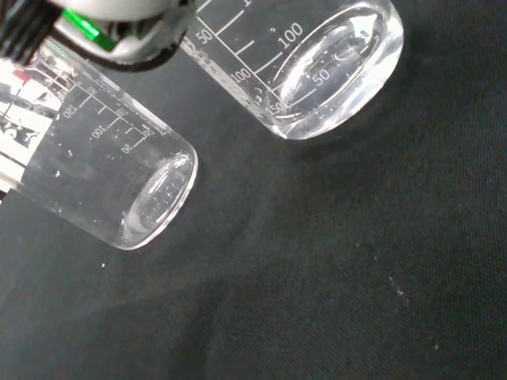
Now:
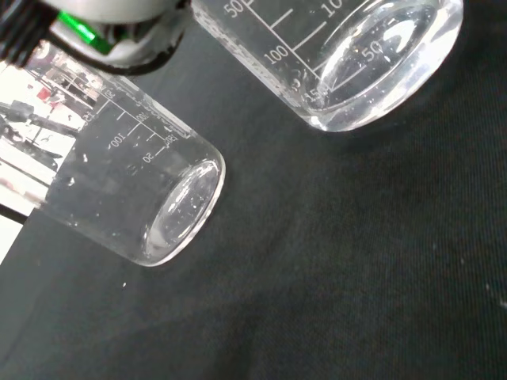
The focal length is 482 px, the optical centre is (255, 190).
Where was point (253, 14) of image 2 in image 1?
[221, 42]
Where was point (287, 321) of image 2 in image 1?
[242, 301]
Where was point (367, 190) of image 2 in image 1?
[314, 194]
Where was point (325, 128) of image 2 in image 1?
[285, 136]
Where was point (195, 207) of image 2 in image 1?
[170, 195]
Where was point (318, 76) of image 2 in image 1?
[277, 95]
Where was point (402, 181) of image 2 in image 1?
[341, 188]
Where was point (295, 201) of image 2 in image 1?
[255, 198]
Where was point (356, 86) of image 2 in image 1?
[308, 105]
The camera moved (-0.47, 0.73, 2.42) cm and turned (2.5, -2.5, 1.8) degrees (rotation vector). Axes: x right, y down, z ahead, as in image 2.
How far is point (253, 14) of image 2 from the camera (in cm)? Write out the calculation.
Same point in image 1: (221, 42)
Lens distortion: small
Corrected for the turn = (221, 42) rotated by (-2.5, 2.5, -1.8) degrees = (238, 66)
Shift in y = 66 − 14 = 52 px
Pixels from centre = 66 − 190 = -124 px
Depth = (focal length × move down − pixels from centre × move ahead) / shift = (482 × 0.73 − (-124) × 2.42) / 52 = (351.86 − (-300.08)) / 52 = 651.94 / 52 = 12.5 cm
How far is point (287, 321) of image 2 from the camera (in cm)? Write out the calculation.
Same point in image 1: (242, 301)
Lens distortion: small
Corrected for the turn = (242, 301) rotated by (-2.5, 2.5, -1.8) degrees = (267, 323)
Shift in x = 267 − 287 = -20 px
Pixels from centre = 267 − 255 = 12 px
Depth = (focal length × move right − pixels from centre × move ahead) / shift = (482 × (-0.47) − 12 × 2.42) / (-20) = (-226.54 − 29.04) / (-20) = -255.58 / (-20) = 12.8 cm
